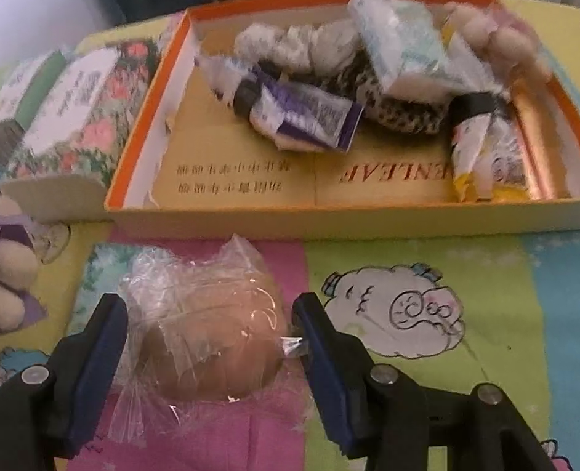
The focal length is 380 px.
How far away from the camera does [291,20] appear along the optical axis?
30.8cm

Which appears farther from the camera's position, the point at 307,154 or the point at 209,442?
the point at 307,154

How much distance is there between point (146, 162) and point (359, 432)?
8.37 inches

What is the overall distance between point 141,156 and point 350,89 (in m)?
0.139

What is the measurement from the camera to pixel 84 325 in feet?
0.550

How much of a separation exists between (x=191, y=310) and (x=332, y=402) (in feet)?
0.160

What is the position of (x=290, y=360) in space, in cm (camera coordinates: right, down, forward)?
(0.1, 3.8, 11.1)

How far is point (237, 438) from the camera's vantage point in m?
0.160

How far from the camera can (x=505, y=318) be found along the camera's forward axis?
17.2cm

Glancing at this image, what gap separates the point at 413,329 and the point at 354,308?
0.032m

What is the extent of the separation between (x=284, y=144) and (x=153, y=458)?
7.12 inches

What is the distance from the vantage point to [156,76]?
9.76 inches

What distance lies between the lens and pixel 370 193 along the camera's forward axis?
0.709 ft

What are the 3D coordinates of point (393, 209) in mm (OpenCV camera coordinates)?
(50, -12, 175)

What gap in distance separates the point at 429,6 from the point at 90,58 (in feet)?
0.988

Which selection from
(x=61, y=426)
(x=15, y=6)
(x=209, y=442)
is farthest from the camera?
(x=15, y=6)

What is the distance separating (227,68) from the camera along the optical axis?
8.97 inches

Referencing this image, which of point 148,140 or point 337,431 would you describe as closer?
point 337,431

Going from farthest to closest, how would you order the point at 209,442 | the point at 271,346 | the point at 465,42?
1. the point at 465,42
2. the point at 209,442
3. the point at 271,346

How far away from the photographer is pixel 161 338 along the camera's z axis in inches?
4.09

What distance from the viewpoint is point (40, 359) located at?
188 millimetres

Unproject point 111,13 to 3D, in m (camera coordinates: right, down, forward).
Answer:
(-0.475, -0.621, 0.832)

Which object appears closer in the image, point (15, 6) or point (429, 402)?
point (429, 402)
